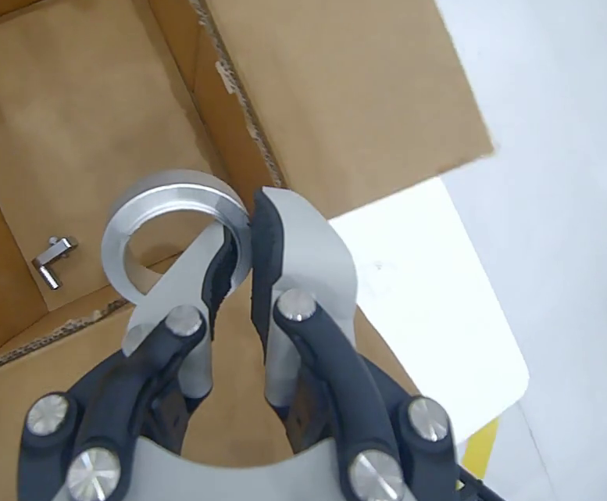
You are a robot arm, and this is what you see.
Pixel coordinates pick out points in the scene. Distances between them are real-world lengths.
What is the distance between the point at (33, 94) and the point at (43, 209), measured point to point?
4.4 in
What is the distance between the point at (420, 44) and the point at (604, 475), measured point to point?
74.5 in
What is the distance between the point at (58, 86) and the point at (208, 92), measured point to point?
6.4 in
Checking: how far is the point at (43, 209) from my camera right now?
12.8 in
